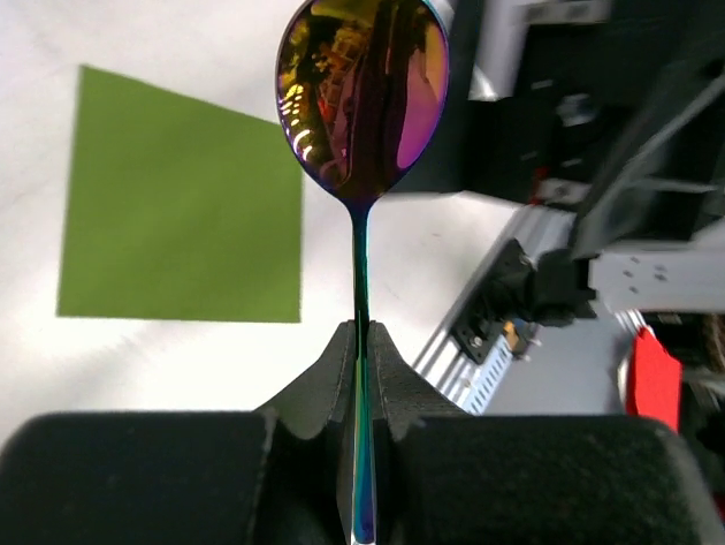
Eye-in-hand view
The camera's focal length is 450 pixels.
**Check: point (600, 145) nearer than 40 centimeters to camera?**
yes

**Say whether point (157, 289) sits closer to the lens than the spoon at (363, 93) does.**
no

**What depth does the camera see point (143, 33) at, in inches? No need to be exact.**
15

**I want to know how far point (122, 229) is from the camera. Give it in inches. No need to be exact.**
14

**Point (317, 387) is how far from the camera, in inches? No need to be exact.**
4

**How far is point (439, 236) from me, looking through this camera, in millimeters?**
580

